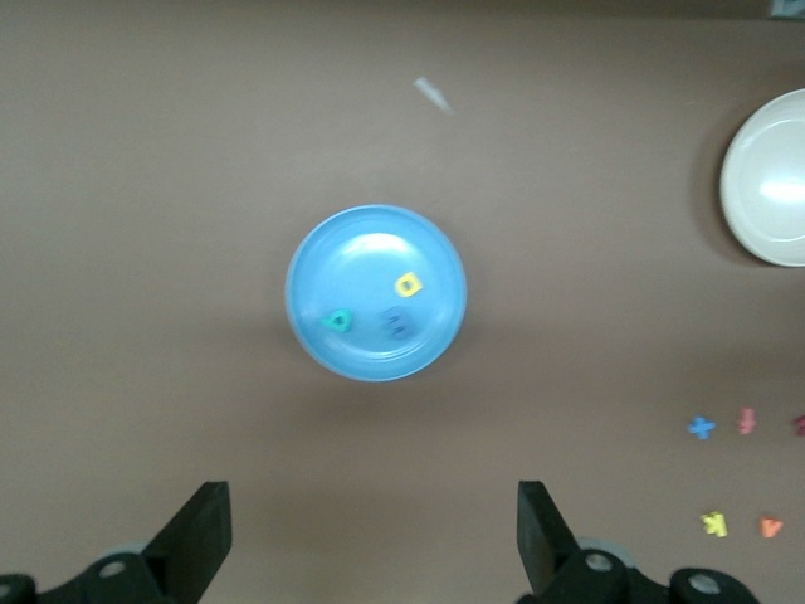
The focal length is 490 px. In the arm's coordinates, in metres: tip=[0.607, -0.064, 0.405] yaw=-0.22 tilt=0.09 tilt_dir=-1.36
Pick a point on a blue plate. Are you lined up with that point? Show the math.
Blue plate: at (375, 286)
Spot straight below the gripper: (384, 302)
Gap right in the image ≈ -0.010 m
Gap up in the image ≈ 0.018 m
Image right, in the arm's axes = (cos(yaw), sin(yaw)) = (cos(-0.22), sin(-0.22)) = (0.976, -0.218)
Image up, in the arm's axes = (-sin(yaw), cos(yaw)) = (0.218, 0.976)
Move = gap right × image right + gap up × image up = -0.010 × (0.976, -0.218) + 0.018 × (0.218, 0.976) = (-0.006, 0.020) m
Target = tip + move = (0.607, -0.064) + (-0.006, 0.020) = (0.601, -0.044) m
Distance to move = √((-0.006)² + 0.020²) = 0.021 m
Lined up (within 0.02 m)? 0.021 ≥ 0.02, so no
